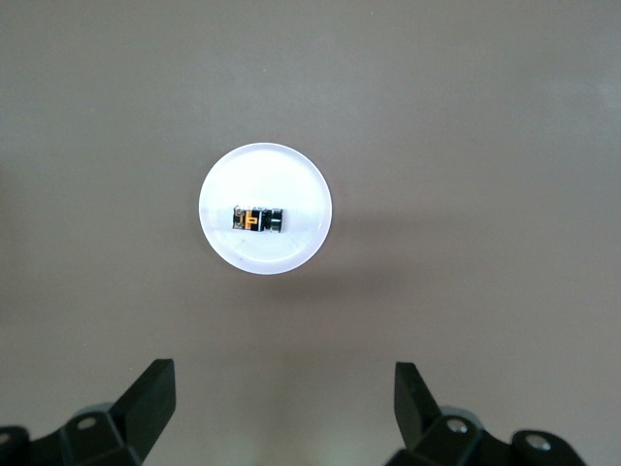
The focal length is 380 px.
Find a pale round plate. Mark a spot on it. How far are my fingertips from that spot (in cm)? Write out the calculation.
Where the fingertips would meet: at (288, 371), depth ≈ 16.4 cm
Pale round plate: at (268, 175), depth ≈ 53.2 cm
Ahead = object depth − fingertip depth = 53.2 − 16.4 = 36.8 cm
Right of the fingertips ≈ -5.2 cm
Down from the fingertips ≈ -14.4 cm
Straight-line distance = √(ahead² + right² + down²) = √(36.8² + (-5.2)² + (-14.4)²) = 39.9 cm
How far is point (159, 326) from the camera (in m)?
0.569
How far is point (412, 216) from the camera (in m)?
0.550
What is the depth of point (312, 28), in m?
0.498
